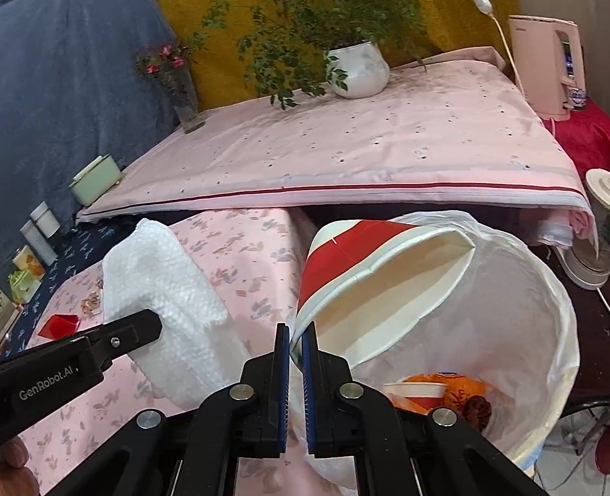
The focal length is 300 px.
Determine whether pixel column 126, row 419 or the paper towel at column 169, row 292 is closer to the camera.
Answer:
The paper towel at column 169, row 292
How much more distant than pixel column 492, row 409 is pixel column 526, row 134?
Answer:
Around 0.058 m
How much distance separates the camera from pixel column 110, row 60?
Answer:
Around 0.852 m
Has pixel column 410, row 369 got more than 0.92 m of space between it and the camera? Reply YES or NO.
Answer:
NO
From the camera's point of view, which is nearer: pixel column 129, row 339 or pixel column 390, row 96?
Answer:
Pixel column 129, row 339
Estimate how far pixel column 390, row 96 lies from the paper towel at column 169, row 292 in the physical scene.
Answer:
Around 0.664 m
Pixel column 129, row 339 from pixel column 126, row 419, distance?
Answer:
Around 0.203 m
